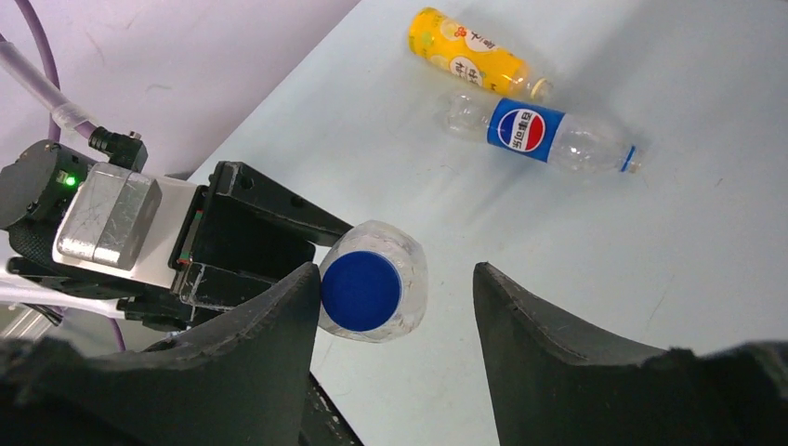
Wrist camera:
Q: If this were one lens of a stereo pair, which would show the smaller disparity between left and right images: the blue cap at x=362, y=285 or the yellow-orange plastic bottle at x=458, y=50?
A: the yellow-orange plastic bottle
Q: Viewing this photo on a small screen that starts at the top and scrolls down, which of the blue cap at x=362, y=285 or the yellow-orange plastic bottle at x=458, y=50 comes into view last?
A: the blue cap
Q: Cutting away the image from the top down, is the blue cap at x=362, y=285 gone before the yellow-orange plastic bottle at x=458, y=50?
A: no
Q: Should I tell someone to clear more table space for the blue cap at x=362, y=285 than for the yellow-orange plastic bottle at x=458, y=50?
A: no
